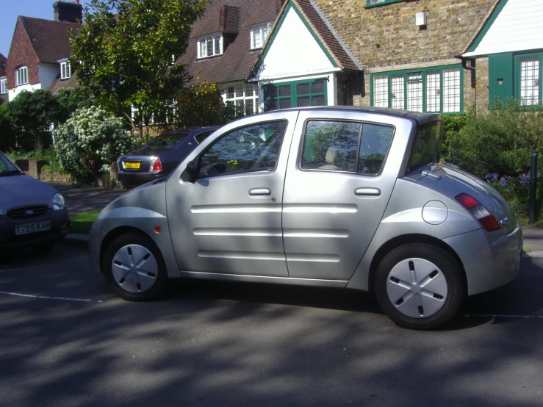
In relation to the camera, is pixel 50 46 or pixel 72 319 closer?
pixel 72 319

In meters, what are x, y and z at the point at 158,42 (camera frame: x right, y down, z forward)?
(-3.18, -4.51, 17.34)

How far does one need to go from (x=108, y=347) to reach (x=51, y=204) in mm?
4273

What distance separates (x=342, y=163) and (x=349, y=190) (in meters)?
0.30

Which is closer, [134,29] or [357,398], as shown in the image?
[357,398]

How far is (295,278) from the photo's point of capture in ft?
17.9

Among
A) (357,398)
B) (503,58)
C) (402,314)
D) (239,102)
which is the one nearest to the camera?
(357,398)

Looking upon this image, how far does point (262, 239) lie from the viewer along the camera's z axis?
550 centimetres

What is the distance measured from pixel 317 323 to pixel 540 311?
1983 mm

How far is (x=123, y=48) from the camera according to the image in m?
17.3

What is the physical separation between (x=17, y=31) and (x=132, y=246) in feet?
166

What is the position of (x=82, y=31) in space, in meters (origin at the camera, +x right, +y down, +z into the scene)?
(-5.43, -4.94, 17.75)

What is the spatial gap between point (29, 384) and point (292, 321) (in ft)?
7.31

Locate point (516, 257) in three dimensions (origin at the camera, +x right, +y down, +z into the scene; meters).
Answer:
(2.06, 0.45, 5.20)

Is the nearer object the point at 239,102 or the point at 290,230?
the point at 290,230

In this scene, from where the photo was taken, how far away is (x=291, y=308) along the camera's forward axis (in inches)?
232

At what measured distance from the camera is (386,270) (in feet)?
16.6

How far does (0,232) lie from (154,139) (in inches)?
292

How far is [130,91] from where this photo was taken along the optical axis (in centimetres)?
1839

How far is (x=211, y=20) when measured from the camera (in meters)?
31.5

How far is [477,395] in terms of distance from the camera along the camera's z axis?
12.8 feet

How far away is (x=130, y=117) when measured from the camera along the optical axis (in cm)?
1919

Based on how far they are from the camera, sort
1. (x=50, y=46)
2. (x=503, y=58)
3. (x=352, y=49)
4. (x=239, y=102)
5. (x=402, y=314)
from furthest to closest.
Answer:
(x=50, y=46), (x=239, y=102), (x=352, y=49), (x=503, y=58), (x=402, y=314)
